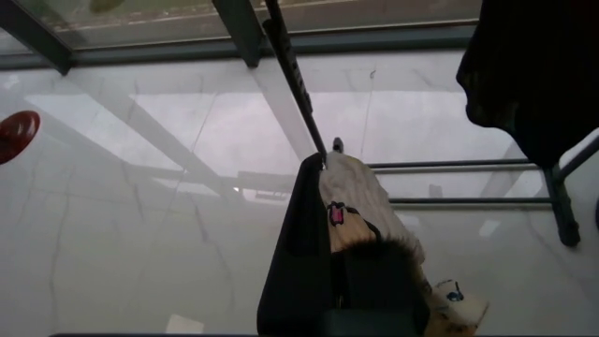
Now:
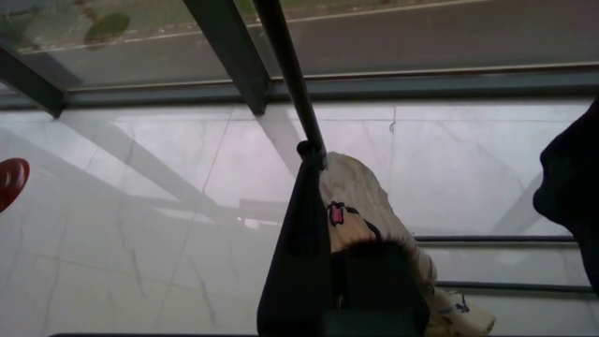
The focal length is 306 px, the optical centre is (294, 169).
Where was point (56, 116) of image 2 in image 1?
[64, 74]
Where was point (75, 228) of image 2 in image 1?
[82, 169]
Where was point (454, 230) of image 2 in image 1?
[422, 160]
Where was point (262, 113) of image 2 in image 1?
[256, 66]
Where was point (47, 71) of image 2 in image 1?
[56, 29]
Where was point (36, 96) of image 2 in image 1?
[48, 55]
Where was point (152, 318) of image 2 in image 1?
[151, 240]
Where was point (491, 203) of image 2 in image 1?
[457, 137]
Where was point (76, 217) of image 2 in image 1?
[83, 160]
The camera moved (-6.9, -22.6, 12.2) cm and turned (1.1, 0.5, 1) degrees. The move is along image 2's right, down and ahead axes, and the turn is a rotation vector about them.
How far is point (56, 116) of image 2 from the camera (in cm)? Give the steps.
Same point in image 1: (64, 74)
Lens distortion: small
With the camera's turn undone = (64, 74) rotated by (-1.1, -0.5, -1) degrees = (60, 84)
Shift in y = 84 − 116 = -32 px
Pixels from centre = 84 − 169 = -85 px
Depth = (focal length × move down − pixels from centre × move ahead) ÷ shift = (306 × (-22.6) − (-85) × 12.2) ÷ (-32) = (-6915.6 − (-1037)) ÷ (-32) = -5878.6 ÷ (-32) = 183.7 cm
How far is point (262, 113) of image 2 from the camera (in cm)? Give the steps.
Same point in image 1: (256, 66)
Lens distortion: small
With the camera's turn undone = (256, 66) rotated by (-1.1, -0.5, -1) degrees = (252, 73)
Shift in y = 73 − 113 = -40 px
Pixels from centre = 73 − 169 = -96 px
Depth = (focal length × move down − pixels from centre × move ahead) ÷ shift = (306 × (-22.6) − (-96) × 12.2) ÷ (-40) = (-6915.6 − (-1171.2)) ÷ (-40) = -5744.4 ÷ (-40) = 143.6 cm
